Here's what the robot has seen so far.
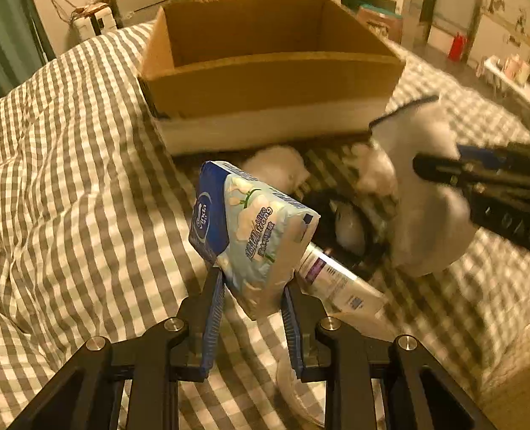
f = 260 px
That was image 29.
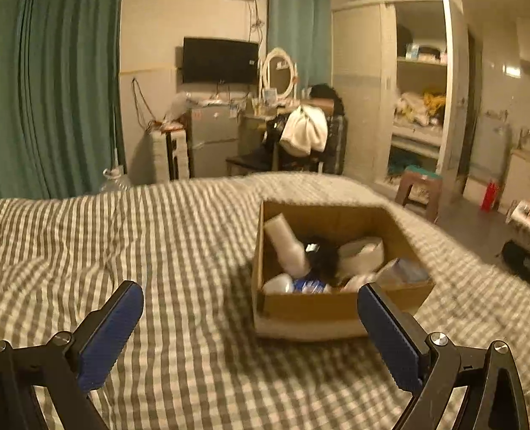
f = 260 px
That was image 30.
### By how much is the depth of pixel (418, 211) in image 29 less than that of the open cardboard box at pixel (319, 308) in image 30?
9.4cm

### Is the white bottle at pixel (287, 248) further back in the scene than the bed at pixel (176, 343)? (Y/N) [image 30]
Y

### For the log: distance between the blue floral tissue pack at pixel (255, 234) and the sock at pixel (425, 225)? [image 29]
13.1cm

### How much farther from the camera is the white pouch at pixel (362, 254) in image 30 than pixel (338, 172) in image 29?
13.8cm

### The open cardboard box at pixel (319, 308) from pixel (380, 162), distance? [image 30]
264.0cm

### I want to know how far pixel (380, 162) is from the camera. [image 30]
252.7cm

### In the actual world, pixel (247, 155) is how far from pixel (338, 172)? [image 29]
9.1cm

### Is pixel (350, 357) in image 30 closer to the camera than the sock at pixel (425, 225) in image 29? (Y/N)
N

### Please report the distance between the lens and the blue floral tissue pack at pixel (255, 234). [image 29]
9.7cm

